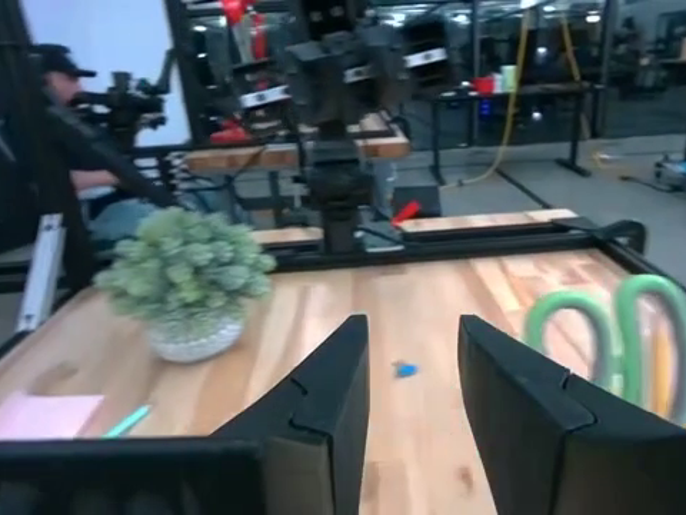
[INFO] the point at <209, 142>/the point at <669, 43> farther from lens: the point at <669, 43>
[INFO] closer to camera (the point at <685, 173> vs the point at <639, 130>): the point at <685, 173>
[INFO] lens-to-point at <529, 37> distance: 409 cm
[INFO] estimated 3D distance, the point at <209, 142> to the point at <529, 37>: 354 cm
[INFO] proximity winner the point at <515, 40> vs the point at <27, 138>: the point at <27, 138>
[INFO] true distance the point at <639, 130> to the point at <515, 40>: 156 cm
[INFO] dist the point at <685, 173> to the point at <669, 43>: 151 cm
